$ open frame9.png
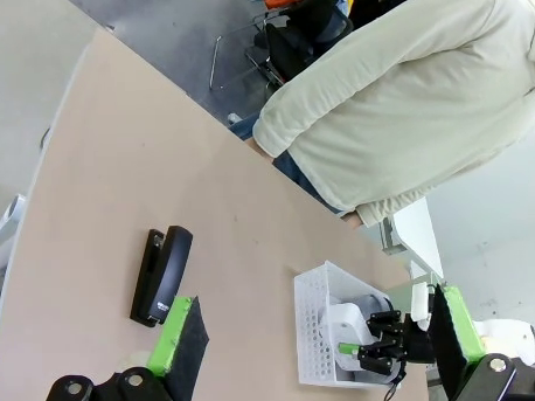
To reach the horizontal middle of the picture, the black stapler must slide right.
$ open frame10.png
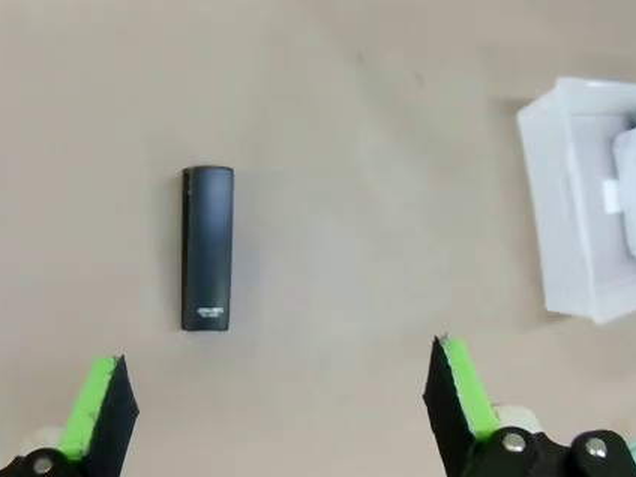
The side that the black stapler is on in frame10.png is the left.
